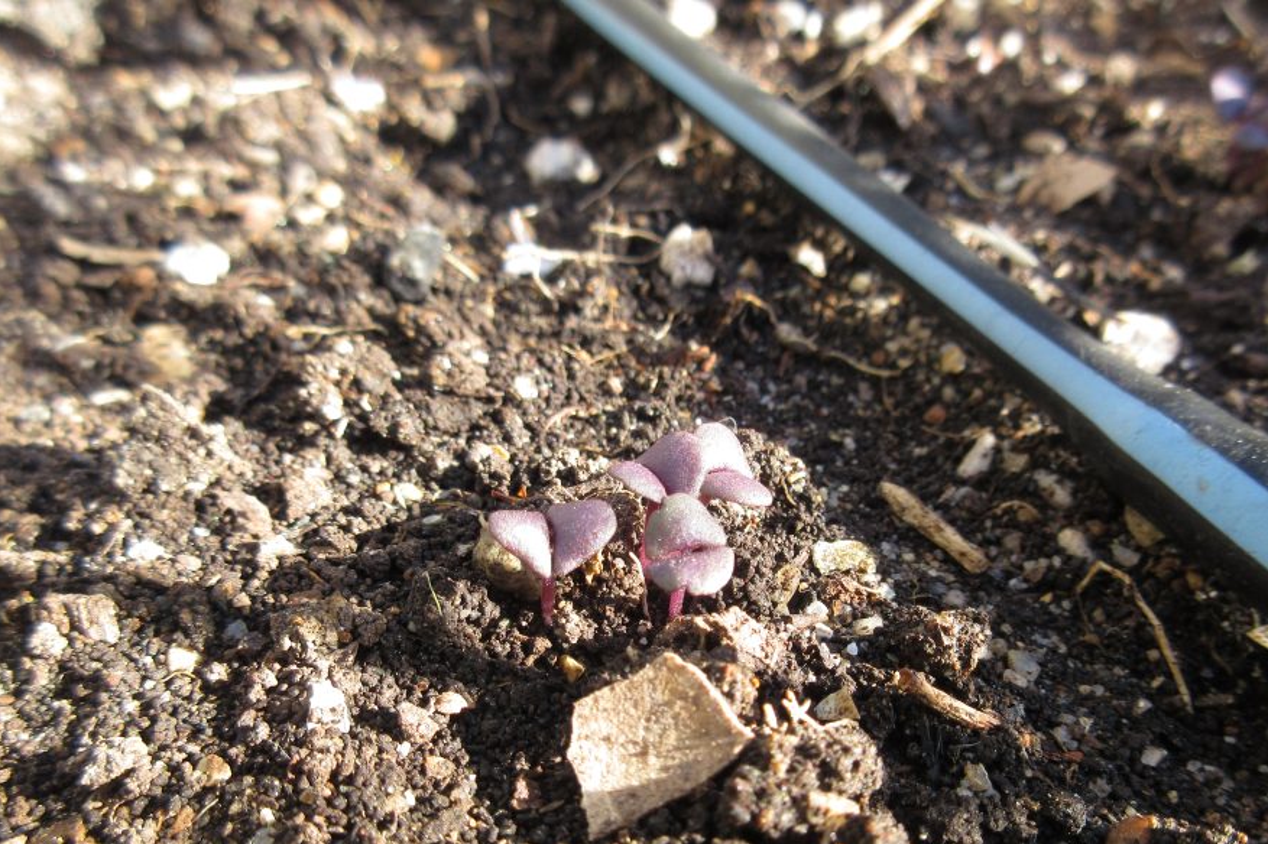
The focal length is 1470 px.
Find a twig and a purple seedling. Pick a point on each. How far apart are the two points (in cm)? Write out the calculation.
Twig: at (943, 700), depth ≈ 14.7 cm
Purple seedling: at (694, 470), depth ≈ 14.4 cm
Difference in the image plane ≈ 3.4 cm
Depth difference = 14.7 - 14.4 = 0.3 cm
Total distance = sqrt(difference in the image plane^2 + depth difference^2) = sqrt(3.4^2 + 0.3^2) = 3.4 cm
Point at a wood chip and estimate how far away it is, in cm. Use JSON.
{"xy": [934, 528], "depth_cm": 17.2}
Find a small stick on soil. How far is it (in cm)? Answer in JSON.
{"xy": [1148, 617], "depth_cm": 16.4}
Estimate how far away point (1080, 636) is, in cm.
16.3
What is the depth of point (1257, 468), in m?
0.153
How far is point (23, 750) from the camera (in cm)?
14.4
